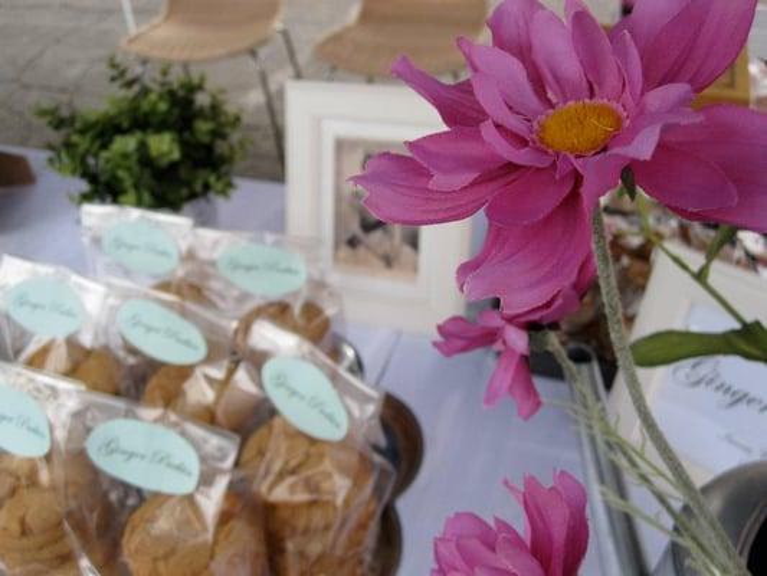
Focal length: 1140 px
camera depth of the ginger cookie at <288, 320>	78.3 centimeters.
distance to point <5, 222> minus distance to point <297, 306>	22.7 centimeters.
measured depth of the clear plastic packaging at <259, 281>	79.2 centimeters.
